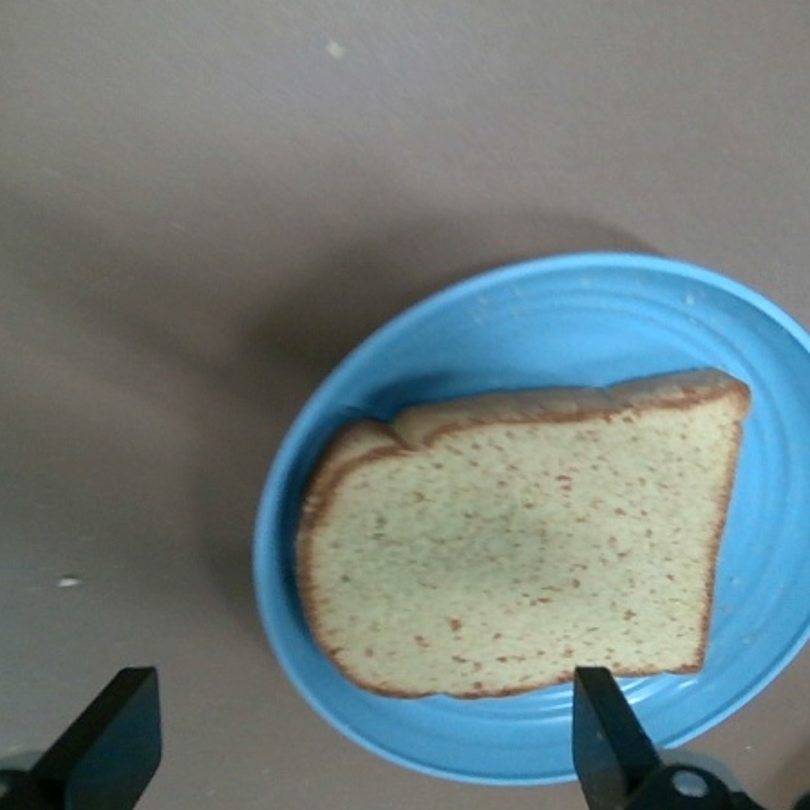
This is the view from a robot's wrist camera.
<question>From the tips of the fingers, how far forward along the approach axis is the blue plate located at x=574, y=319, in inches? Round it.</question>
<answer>2 inches.</answer>
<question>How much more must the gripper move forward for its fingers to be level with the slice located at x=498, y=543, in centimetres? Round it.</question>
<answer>6 centimetres.</answer>
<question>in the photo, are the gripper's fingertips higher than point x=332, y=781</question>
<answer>Yes.</answer>
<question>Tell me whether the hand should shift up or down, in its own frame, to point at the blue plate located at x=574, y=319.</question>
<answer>Up.</answer>
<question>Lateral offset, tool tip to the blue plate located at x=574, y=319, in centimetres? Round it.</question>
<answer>6 centimetres to the right.</answer>
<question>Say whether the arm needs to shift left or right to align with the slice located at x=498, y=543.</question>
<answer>Right.</answer>
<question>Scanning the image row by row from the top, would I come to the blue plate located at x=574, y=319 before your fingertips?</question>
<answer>Yes.</answer>
